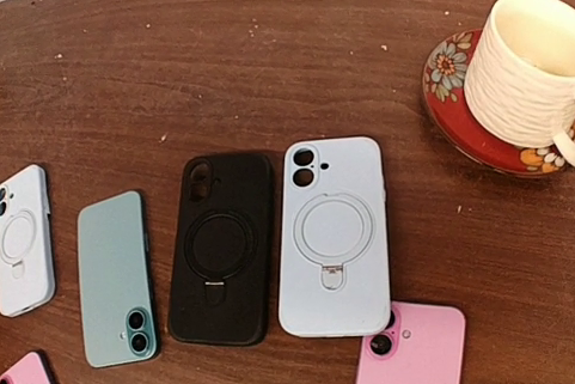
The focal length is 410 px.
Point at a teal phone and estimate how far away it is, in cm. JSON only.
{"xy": [120, 328], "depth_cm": 29.4}
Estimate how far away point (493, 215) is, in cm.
28.6
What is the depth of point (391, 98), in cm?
33.7
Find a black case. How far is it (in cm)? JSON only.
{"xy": [220, 268], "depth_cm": 29.3}
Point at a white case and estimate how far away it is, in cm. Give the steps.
Position in the image: (335, 264)
Endpoints: (282, 238), (385, 235)
Size in pixels = sqrt((385 - 282)**2 + (238 - 235)**2) = 103 px
Real size ~ 7.3 cm
Distance from the camera = focal length * real size / size in pixels = 410 * 7.3 / 103 = 29.1 cm
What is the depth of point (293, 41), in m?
0.380
